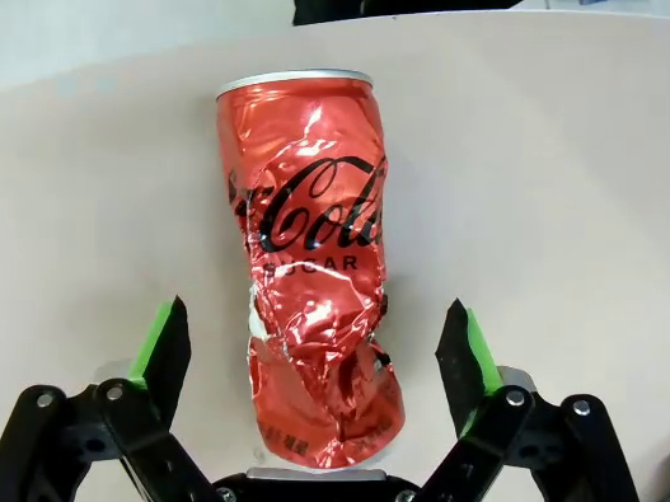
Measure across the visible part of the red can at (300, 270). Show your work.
True size ≈ 4.0 cm
Endpoints: (251, 277), (383, 260)
Apparent size = √((383 - 251)² + (277 - 260)²) = 133 px
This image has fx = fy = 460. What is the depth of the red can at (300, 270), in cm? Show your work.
Depth = focal length · true size / apparent size = 460 · 4.0 / 133 = 13.8 cm
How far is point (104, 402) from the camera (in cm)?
9.5
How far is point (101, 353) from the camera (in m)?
0.17
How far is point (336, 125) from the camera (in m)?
0.13
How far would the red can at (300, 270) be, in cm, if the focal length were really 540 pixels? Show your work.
Depth = focal length · true size / apparent size = 540 · 4.0 / 133 = 16.2 cm
